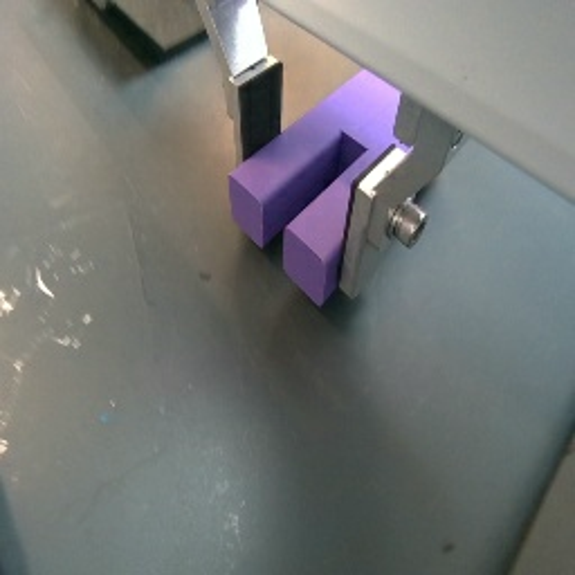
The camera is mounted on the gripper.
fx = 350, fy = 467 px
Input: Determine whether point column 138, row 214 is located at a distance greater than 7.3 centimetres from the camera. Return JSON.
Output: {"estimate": true}
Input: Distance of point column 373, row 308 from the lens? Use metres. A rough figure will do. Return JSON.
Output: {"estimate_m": 0.15}
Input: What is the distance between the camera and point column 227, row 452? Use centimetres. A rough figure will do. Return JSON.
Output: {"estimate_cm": 12}
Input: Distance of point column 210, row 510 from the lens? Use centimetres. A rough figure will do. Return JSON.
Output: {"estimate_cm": 12}
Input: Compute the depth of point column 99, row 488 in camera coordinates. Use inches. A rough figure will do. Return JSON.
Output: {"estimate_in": 5}
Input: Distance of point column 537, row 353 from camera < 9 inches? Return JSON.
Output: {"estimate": true}
